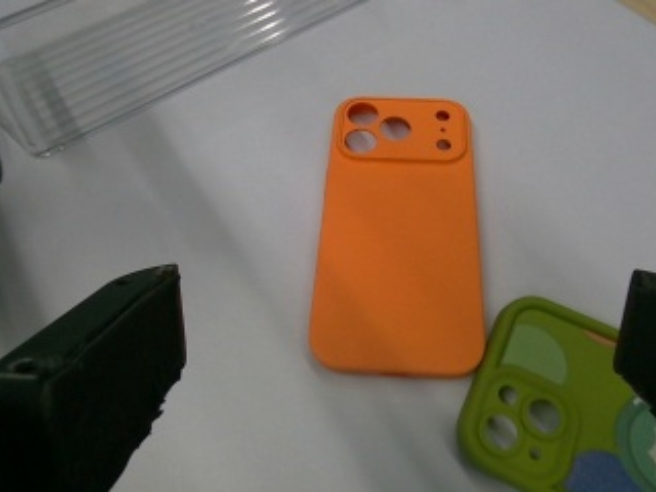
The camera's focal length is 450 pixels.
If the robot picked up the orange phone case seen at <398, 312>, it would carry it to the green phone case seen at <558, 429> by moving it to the right in the frame.
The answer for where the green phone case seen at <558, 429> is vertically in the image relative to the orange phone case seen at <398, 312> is down.
